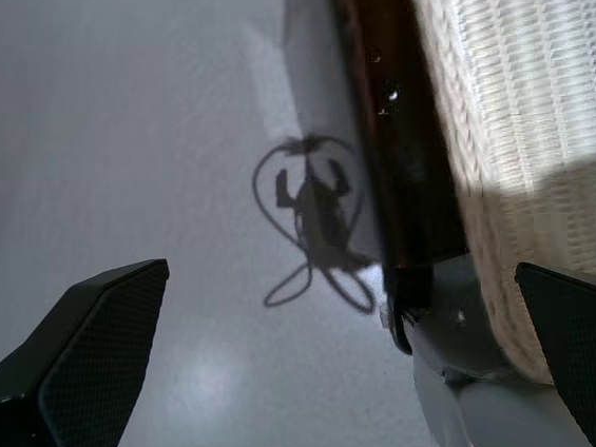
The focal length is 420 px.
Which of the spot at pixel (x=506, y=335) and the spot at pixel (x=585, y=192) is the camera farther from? The spot at pixel (x=585, y=192)
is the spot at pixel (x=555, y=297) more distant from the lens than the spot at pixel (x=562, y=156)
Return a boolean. False
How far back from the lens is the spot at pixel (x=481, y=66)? 25cm
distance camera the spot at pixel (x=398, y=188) 25cm
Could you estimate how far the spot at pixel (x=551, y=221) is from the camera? 26cm
